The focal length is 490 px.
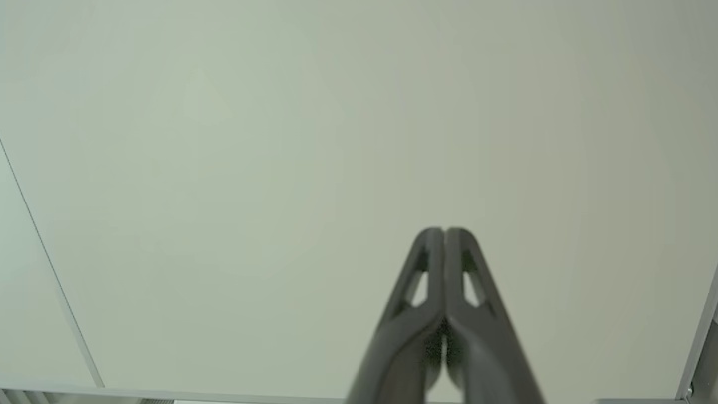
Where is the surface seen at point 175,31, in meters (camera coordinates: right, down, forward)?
(-0.244, -0.229, 0.712)

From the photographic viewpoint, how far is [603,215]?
715mm

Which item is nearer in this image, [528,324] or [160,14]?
[160,14]

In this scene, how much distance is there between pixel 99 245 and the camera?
90.0 cm

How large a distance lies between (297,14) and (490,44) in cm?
26.0

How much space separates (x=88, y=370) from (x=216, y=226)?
47.2cm

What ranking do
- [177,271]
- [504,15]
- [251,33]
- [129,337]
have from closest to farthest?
1. [504,15]
2. [251,33]
3. [177,271]
4. [129,337]

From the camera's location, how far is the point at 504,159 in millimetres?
708

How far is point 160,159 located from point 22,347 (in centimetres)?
55.3

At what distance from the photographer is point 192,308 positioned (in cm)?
93.9

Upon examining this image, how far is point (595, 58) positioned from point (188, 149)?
1.986 feet

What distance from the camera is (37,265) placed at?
939 mm

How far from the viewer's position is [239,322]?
93.9 centimetres

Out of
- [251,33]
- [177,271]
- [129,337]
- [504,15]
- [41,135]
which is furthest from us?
[129,337]

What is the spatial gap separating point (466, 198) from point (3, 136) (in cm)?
71.0

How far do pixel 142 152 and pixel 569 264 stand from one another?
2.279ft

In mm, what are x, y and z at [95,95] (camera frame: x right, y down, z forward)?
(-373, -152, 772)

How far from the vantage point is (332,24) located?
0.673 meters

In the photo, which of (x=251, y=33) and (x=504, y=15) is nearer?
(x=504, y=15)

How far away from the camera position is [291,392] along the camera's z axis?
3.302 ft

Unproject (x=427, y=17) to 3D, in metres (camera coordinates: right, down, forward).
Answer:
(0.090, -0.244, 0.644)

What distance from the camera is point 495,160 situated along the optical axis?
711 mm
